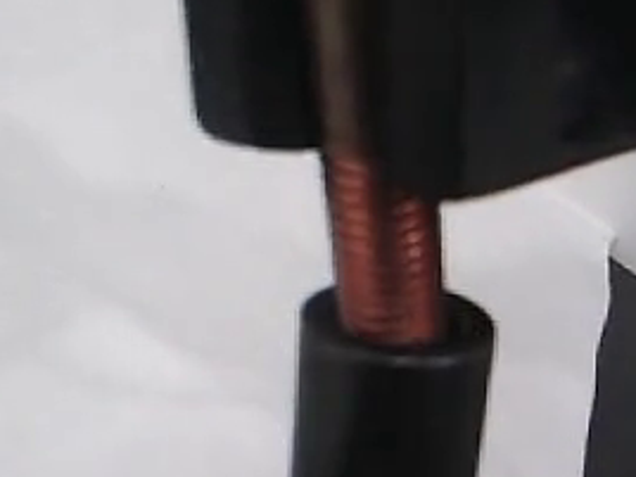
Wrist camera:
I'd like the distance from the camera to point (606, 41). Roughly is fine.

~4 inches

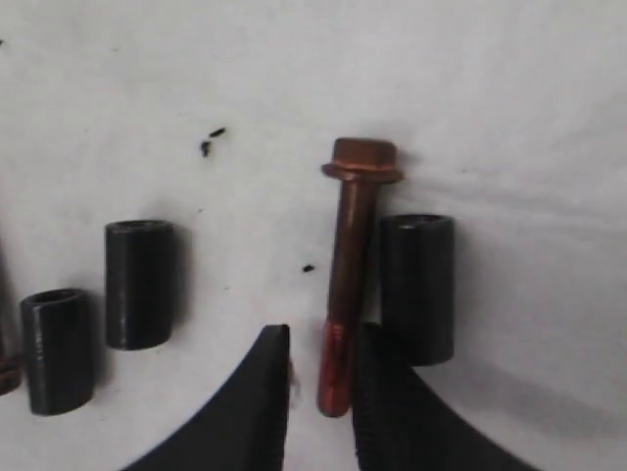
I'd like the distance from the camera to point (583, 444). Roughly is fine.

~5 inches

